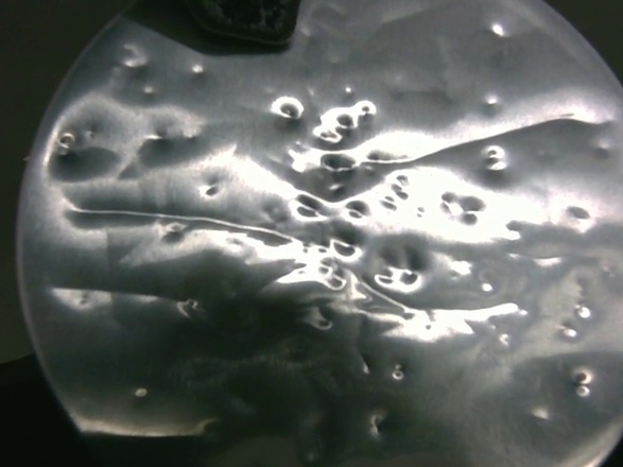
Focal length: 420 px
[request] Which is at a greater distance from the camera, the spot at pixel (52, 72) or the spot at pixel (481, 341)?
[reply] spot at pixel (52, 72)
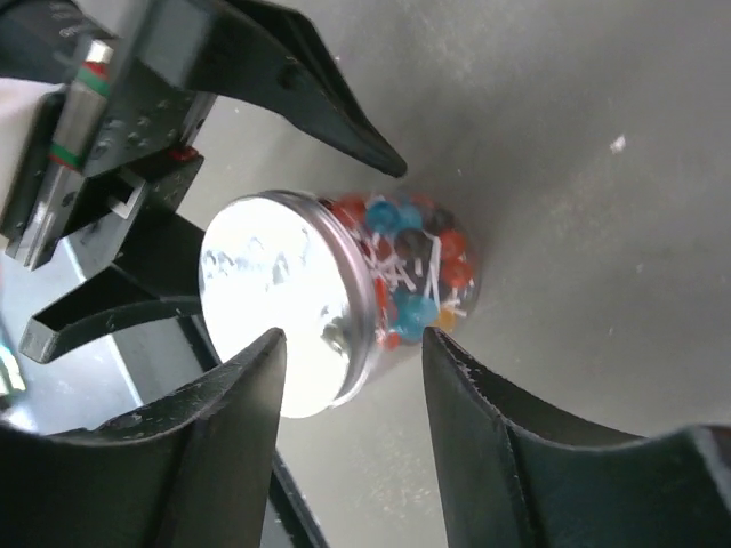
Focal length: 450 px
[request] Which is at a greater distance from the camera, the spot at pixel (500, 129) or the spot at pixel (292, 458)?
[reply] spot at pixel (292, 458)
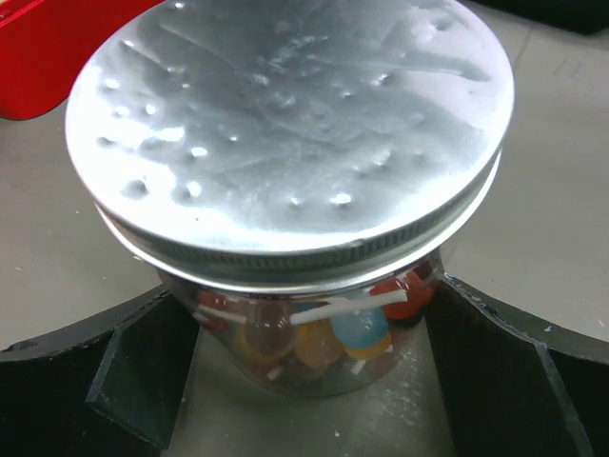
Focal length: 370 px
[request] Which is at a greater distance from the camera, the spot at pixel (467, 62) or the spot at pixel (23, 101)?
[reply] spot at pixel (23, 101)
